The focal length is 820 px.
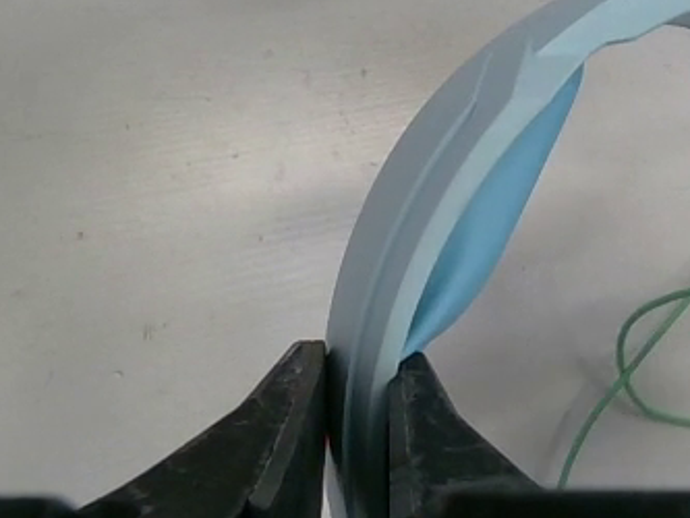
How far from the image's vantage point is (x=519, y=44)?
0.429 ft

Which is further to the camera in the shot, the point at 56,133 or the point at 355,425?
the point at 56,133

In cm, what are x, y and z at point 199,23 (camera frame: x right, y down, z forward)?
(-5.8, -9.4, 33.0)

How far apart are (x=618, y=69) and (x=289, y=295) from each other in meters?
0.19

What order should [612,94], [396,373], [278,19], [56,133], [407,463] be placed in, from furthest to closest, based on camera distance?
[612,94] > [278,19] > [56,133] > [396,373] > [407,463]

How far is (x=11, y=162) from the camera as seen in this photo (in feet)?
1.03

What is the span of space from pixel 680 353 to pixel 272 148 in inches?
8.55

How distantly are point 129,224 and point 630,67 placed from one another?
0.24 metres

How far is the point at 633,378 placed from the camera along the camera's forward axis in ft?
1.24

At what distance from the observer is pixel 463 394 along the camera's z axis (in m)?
0.36

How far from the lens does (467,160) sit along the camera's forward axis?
12.5 cm

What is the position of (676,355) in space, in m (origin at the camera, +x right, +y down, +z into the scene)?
(0.160, 0.047, 0.383)

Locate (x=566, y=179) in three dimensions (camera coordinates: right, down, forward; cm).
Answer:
(10.2, -3.7, 36.9)

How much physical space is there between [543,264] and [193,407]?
0.17 meters

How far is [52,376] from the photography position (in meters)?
0.32

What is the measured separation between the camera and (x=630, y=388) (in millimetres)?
376

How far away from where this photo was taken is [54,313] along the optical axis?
1.038ft

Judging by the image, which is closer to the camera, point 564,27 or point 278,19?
point 564,27

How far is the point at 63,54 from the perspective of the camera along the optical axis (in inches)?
12.51

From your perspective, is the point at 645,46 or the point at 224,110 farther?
the point at 645,46

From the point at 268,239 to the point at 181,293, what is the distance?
4.1 cm

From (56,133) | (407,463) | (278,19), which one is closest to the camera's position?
(407,463)

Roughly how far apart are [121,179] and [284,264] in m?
0.07
